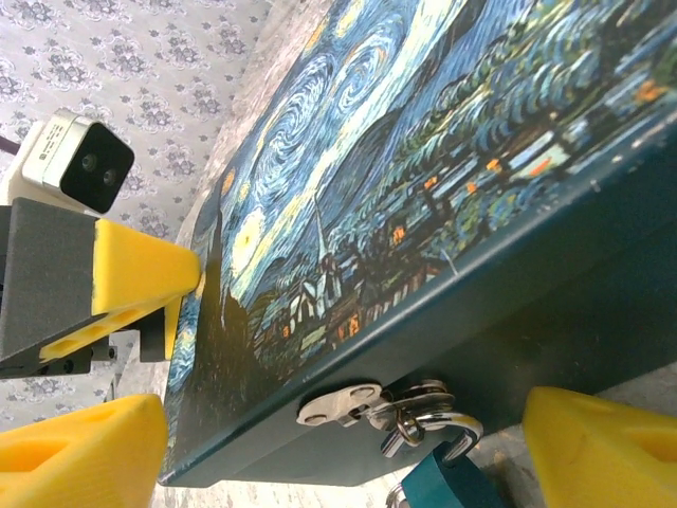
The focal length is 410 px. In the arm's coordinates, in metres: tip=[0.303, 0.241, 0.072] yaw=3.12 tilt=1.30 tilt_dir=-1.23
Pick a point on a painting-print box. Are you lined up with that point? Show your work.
Painting-print box: pixel (445, 203)
Going straight down, the gripper lands at: (344, 410)
Error right in the picture ≈ 0.050 m
Error up in the picture ≈ 0.014 m
Picture right, in the arm's axes = (cos(yaw), sin(yaw)) = (cos(3.12), sin(3.12)) = (-1.000, 0.022)
Picture up, in the arm's axes = (-sin(yaw), cos(yaw)) = (-0.022, -1.000)
Move = error right × picture right + error up × picture up = 0.050 × (-1.000, 0.022) + 0.014 × (-0.022, -1.000) = (-0.050, -0.013) m
Goal = tip + move = (0.303, 0.241) + (-0.050, -0.013) = (0.253, 0.228) m
Distance to move = √((-0.050)² + (-0.013)²) = 0.052 m
Lined up (within 0.02 m)? 0.052 ≥ 0.02, so no
